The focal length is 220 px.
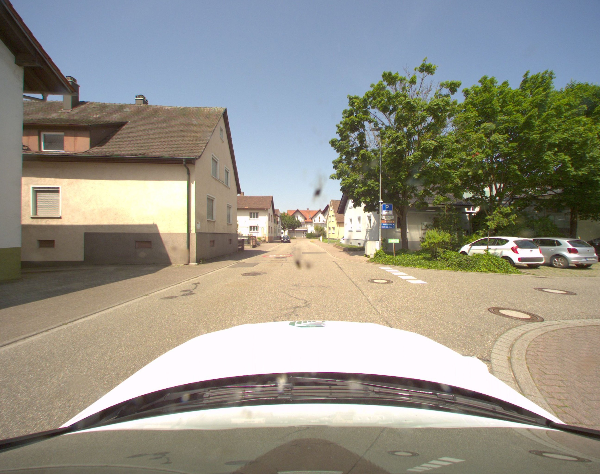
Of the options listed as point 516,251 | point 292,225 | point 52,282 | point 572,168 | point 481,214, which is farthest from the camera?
point 292,225

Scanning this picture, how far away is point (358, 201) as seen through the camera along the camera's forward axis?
15250 millimetres

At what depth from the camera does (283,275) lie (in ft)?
28.0

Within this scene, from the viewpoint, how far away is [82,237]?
11357 mm

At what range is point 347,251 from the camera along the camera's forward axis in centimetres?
1931

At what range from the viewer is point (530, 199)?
19449 mm

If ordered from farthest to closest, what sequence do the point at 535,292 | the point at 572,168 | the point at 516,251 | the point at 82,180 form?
the point at 572,168 → the point at 82,180 → the point at 516,251 → the point at 535,292

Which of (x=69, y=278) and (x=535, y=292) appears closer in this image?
(x=535, y=292)

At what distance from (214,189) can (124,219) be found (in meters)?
4.87

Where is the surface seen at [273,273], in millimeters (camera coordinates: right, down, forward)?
(-1250, 1515, 9208)

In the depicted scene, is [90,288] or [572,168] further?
[572,168]

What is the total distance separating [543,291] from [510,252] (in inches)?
225

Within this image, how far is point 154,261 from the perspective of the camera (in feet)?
37.7

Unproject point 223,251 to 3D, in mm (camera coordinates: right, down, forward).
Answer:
(-5734, 1074, 15987)

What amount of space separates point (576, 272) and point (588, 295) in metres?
5.96

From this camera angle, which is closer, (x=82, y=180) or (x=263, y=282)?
(x=263, y=282)

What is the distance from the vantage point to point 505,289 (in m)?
6.27

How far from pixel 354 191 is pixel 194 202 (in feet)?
29.3

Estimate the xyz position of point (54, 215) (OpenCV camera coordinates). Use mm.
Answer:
(-12653, -998, 11388)

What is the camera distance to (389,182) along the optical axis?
1347 centimetres

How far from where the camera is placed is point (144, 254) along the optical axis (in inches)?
452

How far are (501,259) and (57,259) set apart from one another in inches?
821

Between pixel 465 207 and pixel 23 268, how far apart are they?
2850cm
